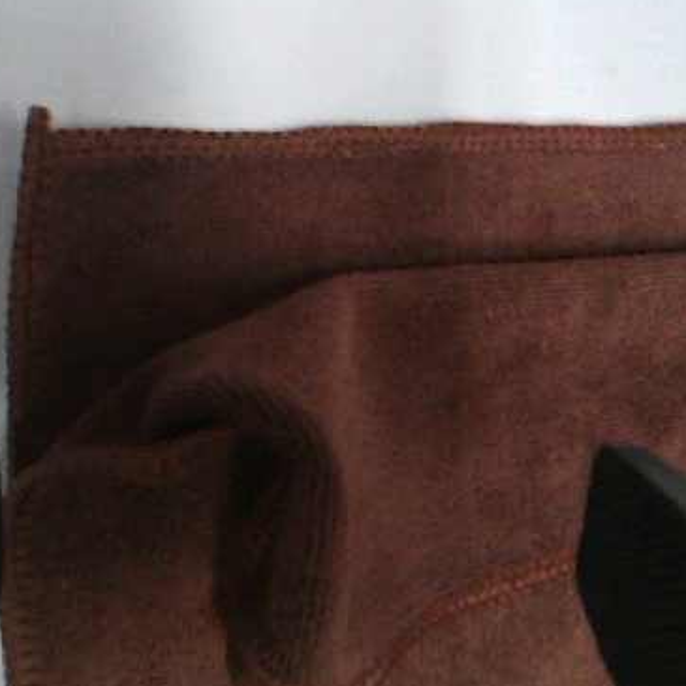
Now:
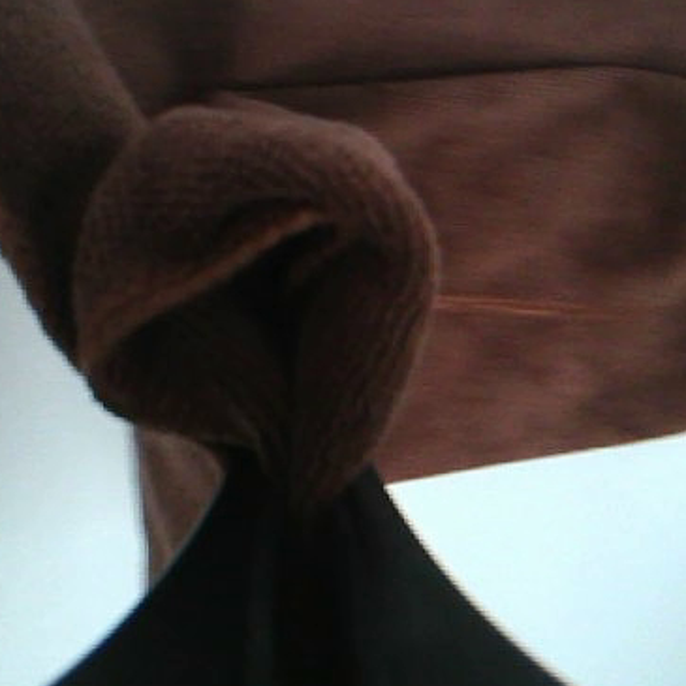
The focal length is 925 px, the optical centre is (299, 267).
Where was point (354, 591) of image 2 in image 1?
on the gripper
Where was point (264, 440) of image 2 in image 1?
moved
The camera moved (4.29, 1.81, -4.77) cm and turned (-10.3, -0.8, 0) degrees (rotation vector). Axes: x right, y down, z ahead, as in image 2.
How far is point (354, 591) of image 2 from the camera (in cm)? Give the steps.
In image 1: it moves with the camera, so can't triangulate
Depth by eye ~ 8.2 cm
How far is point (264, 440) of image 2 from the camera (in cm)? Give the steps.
In image 1: it moved, so can't triangulate
Depth by eye ~ 10.6 cm
